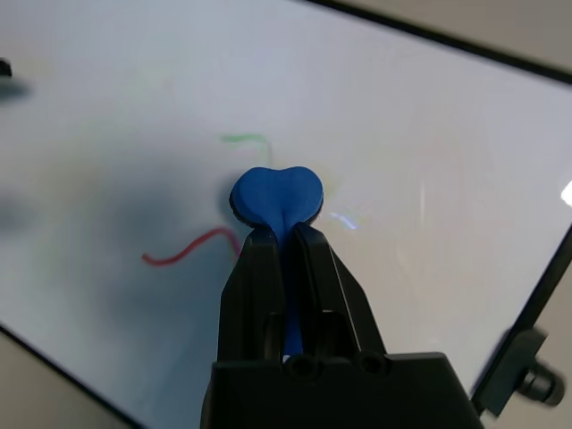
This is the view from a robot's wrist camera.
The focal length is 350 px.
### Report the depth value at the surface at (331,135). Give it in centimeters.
19 cm

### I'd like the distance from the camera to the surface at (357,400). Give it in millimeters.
62 mm

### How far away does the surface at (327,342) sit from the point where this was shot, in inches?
4 in

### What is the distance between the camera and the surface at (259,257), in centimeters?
10 cm

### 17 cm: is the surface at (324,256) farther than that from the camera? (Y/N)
N

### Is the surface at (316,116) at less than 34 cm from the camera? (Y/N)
Y

